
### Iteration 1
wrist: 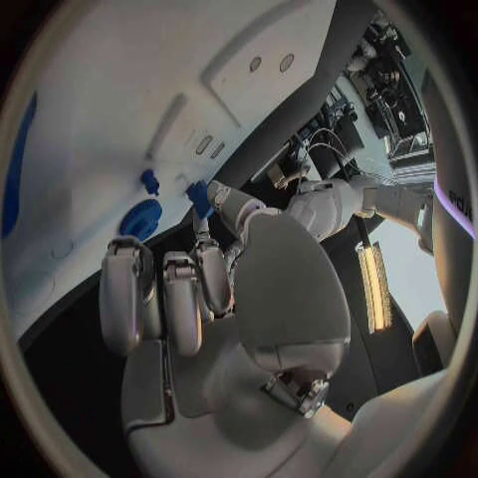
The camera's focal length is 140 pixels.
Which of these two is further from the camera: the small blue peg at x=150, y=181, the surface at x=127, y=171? The small blue peg at x=150, y=181.
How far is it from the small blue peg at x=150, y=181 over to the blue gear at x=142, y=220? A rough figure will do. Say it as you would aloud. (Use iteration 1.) Five centimetres.

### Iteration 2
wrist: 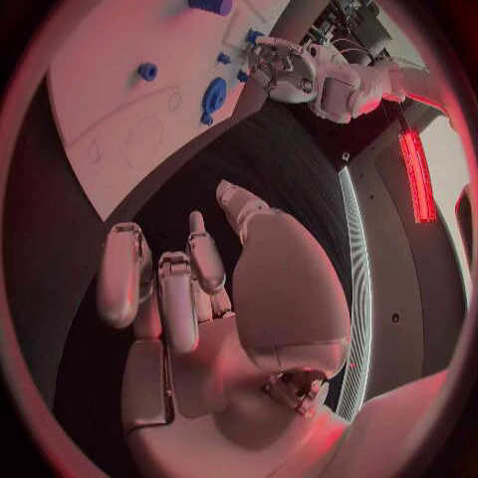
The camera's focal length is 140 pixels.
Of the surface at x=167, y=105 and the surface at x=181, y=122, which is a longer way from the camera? The surface at x=181, y=122.
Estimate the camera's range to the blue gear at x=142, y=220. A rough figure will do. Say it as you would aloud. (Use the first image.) Fourteen centimetres.
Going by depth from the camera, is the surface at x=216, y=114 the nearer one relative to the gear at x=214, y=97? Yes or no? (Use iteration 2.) No.
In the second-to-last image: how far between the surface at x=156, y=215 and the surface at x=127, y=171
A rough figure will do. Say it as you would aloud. Eight centimetres.
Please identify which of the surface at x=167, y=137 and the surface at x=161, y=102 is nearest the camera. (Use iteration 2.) The surface at x=161, y=102.
